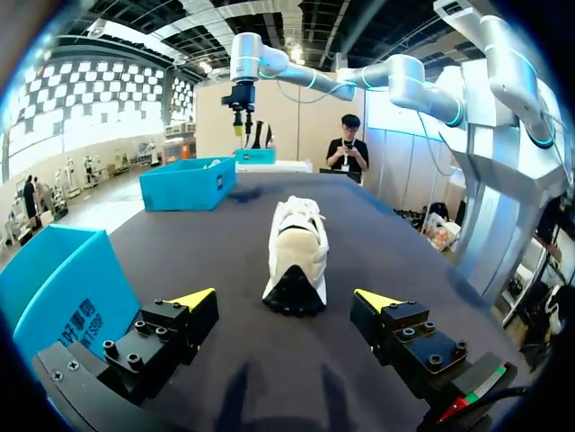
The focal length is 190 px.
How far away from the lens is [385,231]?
479 millimetres

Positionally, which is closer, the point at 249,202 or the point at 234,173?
the point at 249,202

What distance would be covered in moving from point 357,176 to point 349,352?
59.61 inches

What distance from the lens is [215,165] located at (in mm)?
598

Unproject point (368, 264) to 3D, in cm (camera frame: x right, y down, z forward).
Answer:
(16.6, 8.8, 35.1)

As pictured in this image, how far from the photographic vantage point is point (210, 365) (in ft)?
0.531

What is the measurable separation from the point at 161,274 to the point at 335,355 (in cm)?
32.7

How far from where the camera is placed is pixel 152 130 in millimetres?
4847

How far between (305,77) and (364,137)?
5.783 feet

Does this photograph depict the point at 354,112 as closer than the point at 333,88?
No

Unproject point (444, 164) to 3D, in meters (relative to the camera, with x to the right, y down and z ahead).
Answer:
(2.379, -0.841, 2.038)

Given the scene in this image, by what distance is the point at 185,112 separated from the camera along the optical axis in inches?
208.62

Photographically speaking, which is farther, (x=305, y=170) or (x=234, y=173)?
(x=305, y=170)

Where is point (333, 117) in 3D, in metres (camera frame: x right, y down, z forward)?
(0.583, -1.263, 2.051)

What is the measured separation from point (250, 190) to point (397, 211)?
94.26 inches

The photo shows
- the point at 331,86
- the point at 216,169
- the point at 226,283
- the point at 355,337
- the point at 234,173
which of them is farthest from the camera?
the point at 234,173

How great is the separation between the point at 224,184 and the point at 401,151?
7.823ft

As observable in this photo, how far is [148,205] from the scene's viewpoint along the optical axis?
22.60 inches

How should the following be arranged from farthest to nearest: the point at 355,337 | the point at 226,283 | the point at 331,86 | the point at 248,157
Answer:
1. the point at 248,157
2. the point at 331,86
3. the point at 226,283
4. the point at 355,337

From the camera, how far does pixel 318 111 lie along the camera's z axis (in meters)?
2.053

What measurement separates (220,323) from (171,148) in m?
4.678

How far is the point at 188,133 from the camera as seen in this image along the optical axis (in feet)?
12.221

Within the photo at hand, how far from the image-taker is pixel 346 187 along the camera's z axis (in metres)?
0.886
